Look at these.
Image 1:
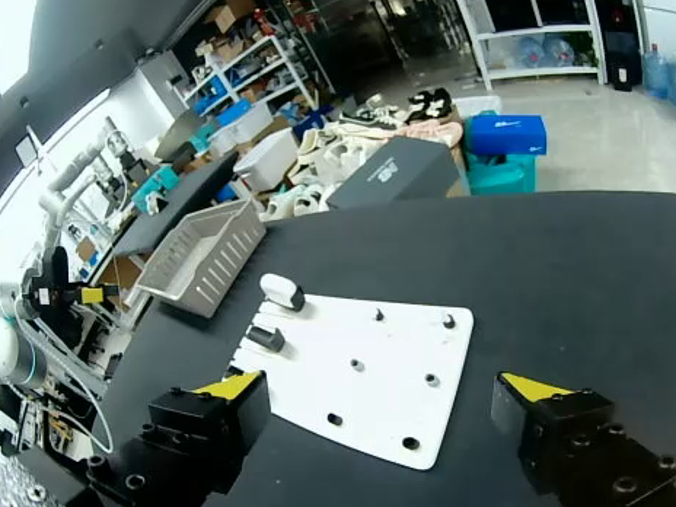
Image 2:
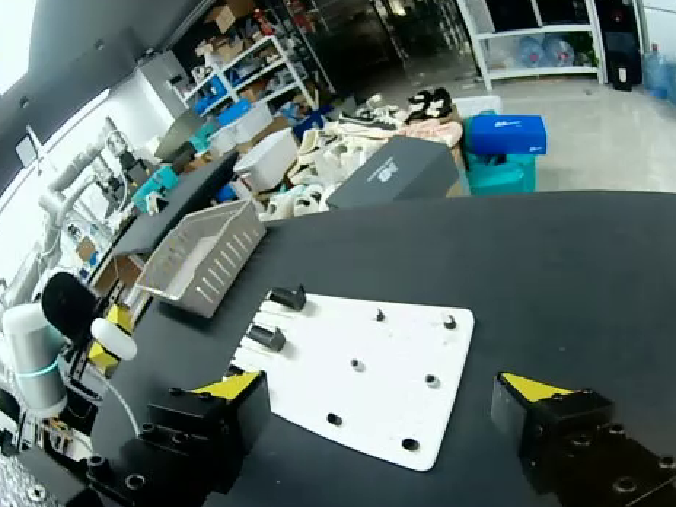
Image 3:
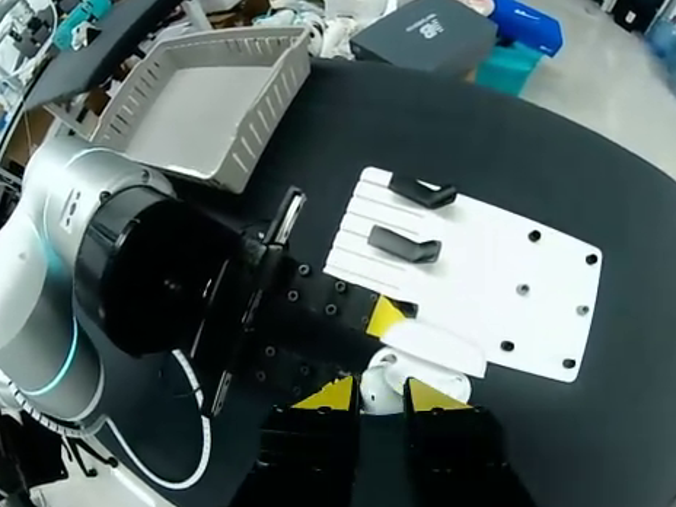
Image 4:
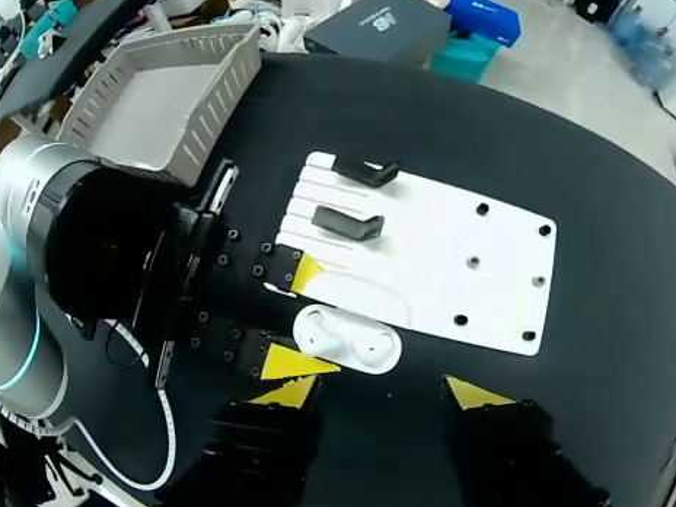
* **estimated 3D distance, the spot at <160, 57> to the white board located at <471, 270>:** 0.6 m.
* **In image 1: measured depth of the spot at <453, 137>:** 1.0 m.
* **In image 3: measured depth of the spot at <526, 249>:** 0.3 m.
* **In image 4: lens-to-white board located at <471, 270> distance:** 0.3 m.
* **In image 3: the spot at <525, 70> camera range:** 0.8 m.
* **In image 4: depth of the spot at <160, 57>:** 0.4 m.
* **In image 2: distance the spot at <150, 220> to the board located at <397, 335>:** 1.8 m.
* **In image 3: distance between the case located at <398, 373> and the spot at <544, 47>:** 1.4 m.
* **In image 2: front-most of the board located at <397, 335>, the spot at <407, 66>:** The board located at <397, 335>.
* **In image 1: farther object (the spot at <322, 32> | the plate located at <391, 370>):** The spot at <322, 32>.
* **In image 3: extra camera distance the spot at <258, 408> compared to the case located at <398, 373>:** 0.2 m.
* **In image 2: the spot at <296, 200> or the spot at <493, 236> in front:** The spot at <493, 236>.
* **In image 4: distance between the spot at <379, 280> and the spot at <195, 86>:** 0.4 m.
